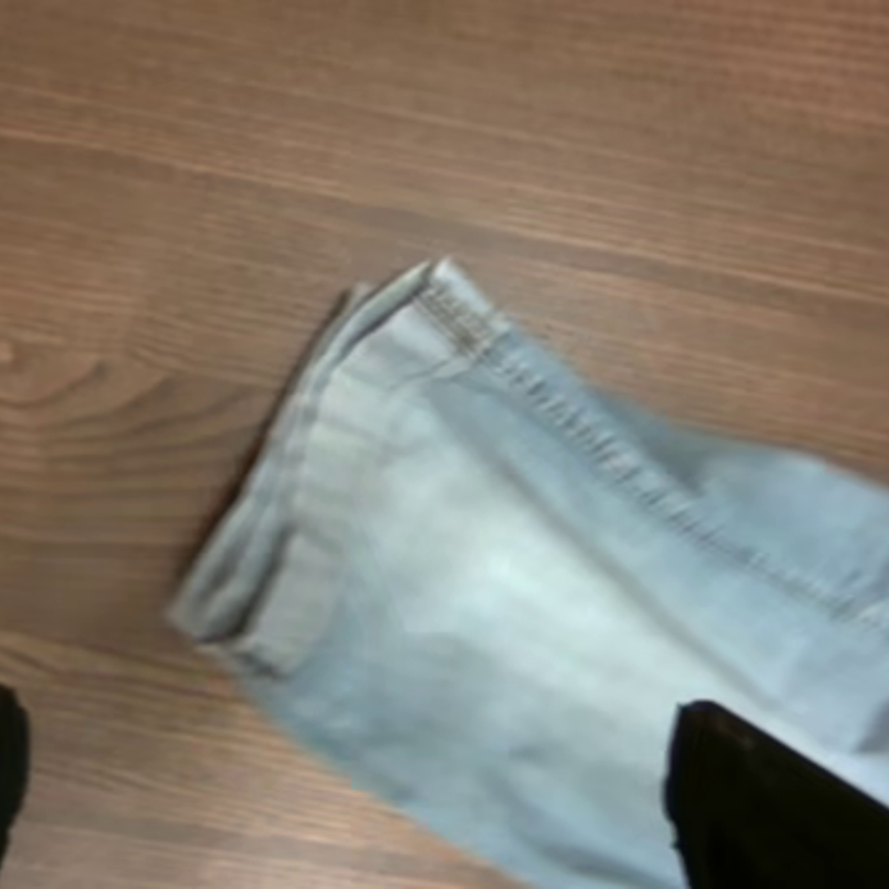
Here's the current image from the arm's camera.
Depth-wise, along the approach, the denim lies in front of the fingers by 9.1 inches.
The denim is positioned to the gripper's right.
